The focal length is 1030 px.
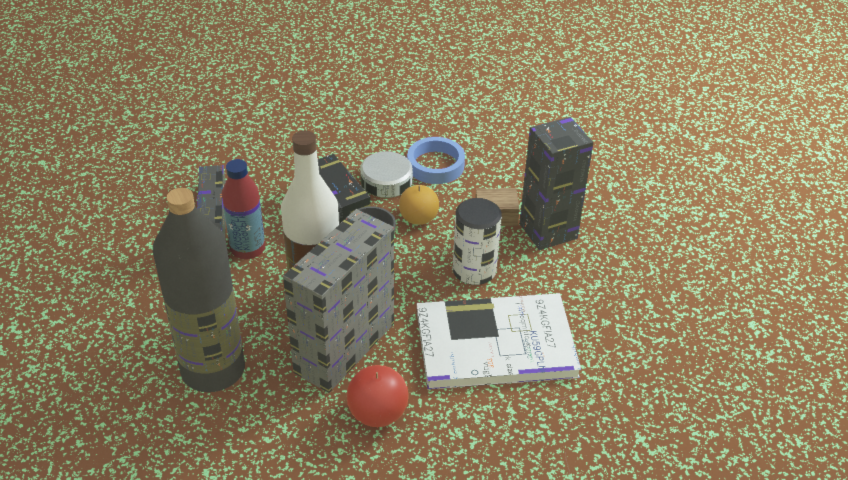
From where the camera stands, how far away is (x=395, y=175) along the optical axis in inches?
65.56

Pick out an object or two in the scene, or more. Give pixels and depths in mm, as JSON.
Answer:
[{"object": "bottle", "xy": [242, 212], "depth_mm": 1504}, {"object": "can", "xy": [386, 174], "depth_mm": 1667}]

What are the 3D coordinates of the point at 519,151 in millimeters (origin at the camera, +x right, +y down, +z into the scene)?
(164, -152, 1772)

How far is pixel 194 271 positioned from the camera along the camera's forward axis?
1.229m

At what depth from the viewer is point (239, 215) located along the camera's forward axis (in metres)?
1.507

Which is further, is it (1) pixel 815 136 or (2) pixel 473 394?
(1) pixel 815 136

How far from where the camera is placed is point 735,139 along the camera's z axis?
5.928 ft

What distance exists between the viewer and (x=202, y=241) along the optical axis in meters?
1.224

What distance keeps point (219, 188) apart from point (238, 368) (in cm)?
35.3

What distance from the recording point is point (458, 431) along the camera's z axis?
1346 millimetres

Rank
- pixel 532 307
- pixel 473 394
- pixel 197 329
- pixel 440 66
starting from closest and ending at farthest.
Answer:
pixel 197 329, pixel 473 394, pixel 532 307, pixel 440 66

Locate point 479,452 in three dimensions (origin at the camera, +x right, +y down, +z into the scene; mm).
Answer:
(71, 272, 1323)

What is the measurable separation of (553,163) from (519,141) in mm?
322

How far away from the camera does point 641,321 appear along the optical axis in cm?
149.2

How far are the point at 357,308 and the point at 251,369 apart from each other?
18.3cm

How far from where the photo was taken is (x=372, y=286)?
1.367 m

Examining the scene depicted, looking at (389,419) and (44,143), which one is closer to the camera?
(389,419)

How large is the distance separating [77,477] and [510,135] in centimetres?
91.5
